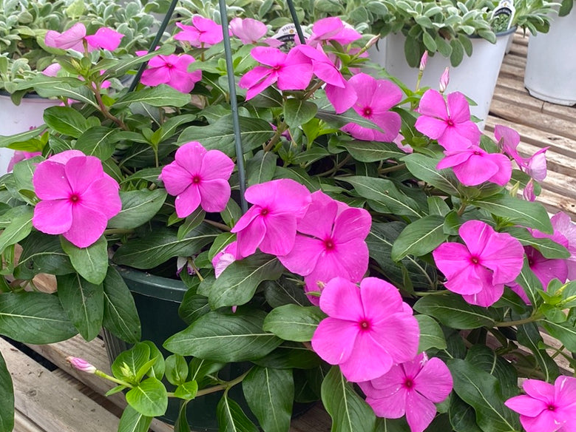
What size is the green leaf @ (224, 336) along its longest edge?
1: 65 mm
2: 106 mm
1

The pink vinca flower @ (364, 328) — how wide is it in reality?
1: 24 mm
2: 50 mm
2

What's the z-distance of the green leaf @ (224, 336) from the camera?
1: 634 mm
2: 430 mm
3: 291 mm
1

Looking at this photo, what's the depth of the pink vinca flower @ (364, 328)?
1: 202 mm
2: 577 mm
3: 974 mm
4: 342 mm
2

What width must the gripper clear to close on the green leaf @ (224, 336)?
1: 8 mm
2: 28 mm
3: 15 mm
2

